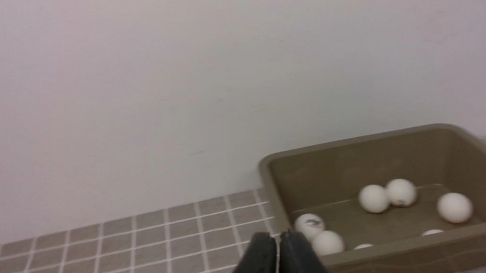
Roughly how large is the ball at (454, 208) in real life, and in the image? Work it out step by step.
True span ≈ 3.9 cm
Edges: (454, 193), (454, 222)
Span in the image = 222 - 193 = 29 px
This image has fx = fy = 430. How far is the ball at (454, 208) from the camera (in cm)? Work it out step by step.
Distance = focal length × true span / span in the image = 430 × 3.9 / 29 = 57.8 cm
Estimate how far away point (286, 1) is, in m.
0.56
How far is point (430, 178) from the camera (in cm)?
64.0
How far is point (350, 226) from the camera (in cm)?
57.8
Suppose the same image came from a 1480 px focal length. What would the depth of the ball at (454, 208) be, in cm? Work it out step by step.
Distance = focal length × true span / span in the image = 1480 × 3.9 / 29 = 199.0 cm
